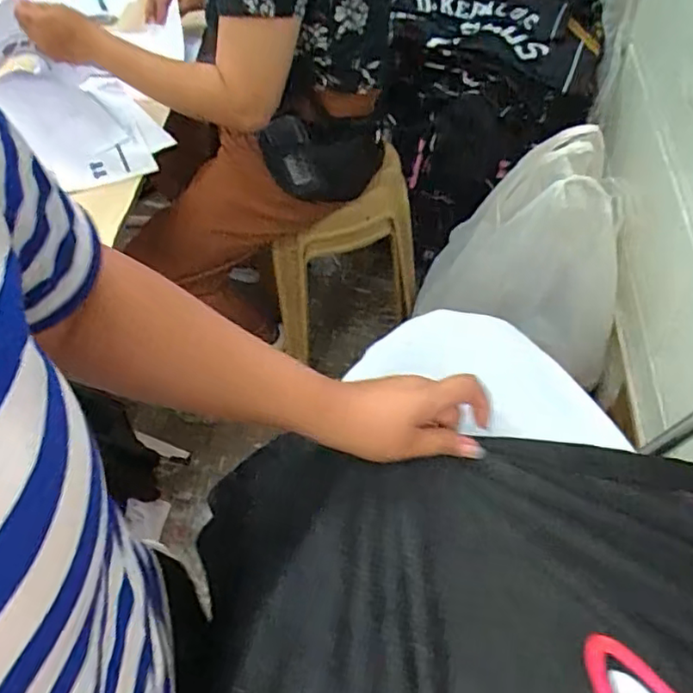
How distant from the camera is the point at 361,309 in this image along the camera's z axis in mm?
1572

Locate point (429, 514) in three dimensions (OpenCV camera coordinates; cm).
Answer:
(6.0, 12.2, 44.8)

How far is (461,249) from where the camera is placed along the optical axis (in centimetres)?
125.9

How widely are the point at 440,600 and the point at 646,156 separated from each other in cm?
91.0

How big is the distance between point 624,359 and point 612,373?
0.04m

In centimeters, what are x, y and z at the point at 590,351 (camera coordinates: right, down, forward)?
(44.7, 0.9, 114.0)

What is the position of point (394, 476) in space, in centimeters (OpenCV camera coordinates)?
(3.6, 9.8, 46.6)

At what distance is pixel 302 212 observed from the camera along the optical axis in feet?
3.56

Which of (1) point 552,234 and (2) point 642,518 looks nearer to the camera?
(2) point 642,518

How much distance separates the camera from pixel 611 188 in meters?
1.13

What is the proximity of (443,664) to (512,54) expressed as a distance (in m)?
1.13

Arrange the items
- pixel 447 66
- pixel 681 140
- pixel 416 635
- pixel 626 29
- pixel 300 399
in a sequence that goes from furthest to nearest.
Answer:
pixel 447 66 > pixel 626 29 > pixel 681 140 > pixel 300 399 > pixel 416 635

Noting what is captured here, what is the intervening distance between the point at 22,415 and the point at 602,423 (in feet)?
1.70

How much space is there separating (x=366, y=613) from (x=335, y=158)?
801mm

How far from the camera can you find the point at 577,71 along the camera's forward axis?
3.997ft

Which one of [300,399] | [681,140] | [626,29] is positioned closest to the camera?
[300,399]

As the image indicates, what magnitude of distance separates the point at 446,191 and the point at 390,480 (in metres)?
1.09

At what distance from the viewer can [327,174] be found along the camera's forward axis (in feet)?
3.46

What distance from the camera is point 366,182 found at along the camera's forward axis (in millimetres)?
1072

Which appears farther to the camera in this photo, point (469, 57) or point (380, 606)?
point (469, 57)

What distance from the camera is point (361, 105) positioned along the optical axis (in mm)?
987

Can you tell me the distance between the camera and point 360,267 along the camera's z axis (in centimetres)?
162.9

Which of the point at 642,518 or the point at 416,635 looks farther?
the point at 642,518
